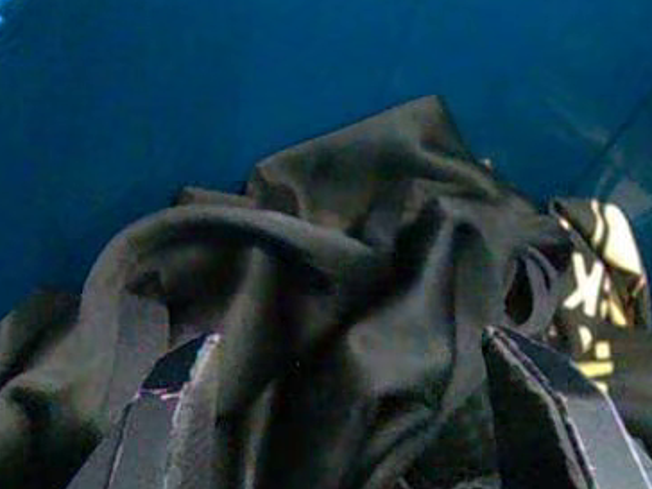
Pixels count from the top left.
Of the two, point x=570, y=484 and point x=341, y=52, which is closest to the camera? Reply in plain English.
Out of point x=570, y=484 and point x=341, y=52, closest to the camera is point x=570, y=484.

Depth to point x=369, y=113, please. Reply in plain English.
From the lens, point x=369, y=113 is about 25.0 cm away.

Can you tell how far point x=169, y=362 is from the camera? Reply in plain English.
Along the camera's viewing axis, point x=169, y=362 is 9.8 cm out.

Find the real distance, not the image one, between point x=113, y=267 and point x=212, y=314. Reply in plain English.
The Euclidean distance from point x=113, y=267 to point x=212, y=314 measures 2.7 cm.

